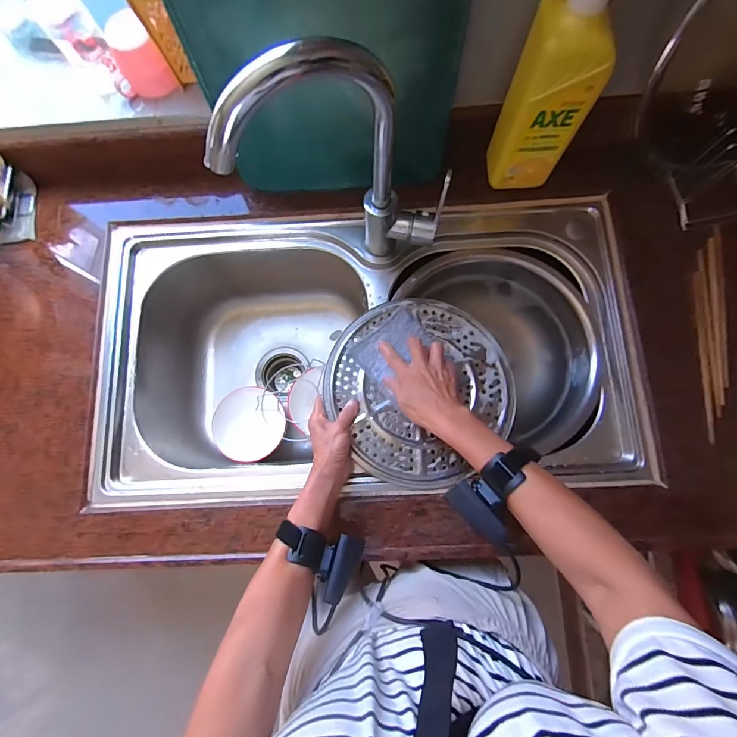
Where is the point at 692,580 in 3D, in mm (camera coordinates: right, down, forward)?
(632, 415, 725)

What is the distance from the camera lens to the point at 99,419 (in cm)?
53.4

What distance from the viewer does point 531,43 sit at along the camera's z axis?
0.403 metres

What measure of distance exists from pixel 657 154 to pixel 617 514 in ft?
1.693

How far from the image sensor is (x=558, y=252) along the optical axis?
581mm

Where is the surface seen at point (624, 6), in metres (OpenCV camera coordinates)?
(0.304, -0.430, 0.441)

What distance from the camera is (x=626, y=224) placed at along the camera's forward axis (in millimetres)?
576

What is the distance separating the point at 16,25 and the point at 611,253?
829mm

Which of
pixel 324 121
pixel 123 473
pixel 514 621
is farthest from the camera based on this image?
pixel 123 473

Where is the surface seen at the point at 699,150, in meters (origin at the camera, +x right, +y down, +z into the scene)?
(0.461, -0.304, 0.517)

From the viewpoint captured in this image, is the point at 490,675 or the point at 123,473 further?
the point at 123,473

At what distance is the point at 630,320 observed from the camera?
531 mm

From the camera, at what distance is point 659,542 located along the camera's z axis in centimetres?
47.6

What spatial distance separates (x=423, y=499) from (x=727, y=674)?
1.006 ft

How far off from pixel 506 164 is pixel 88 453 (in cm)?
70.9

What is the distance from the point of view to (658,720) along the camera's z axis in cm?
19.8

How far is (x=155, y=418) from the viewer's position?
1.966 feet

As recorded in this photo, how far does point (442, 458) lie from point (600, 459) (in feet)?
0.721

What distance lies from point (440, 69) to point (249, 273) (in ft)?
1.444

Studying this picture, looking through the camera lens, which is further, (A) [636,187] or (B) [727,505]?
(A) [636,187]

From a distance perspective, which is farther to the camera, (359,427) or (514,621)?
(359,427)

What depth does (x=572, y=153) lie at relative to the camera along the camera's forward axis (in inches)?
22.43

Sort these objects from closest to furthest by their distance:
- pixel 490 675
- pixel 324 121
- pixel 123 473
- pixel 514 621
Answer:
pixel 490 675
pixel 514 621
pixel 324 121
pixel 123 473
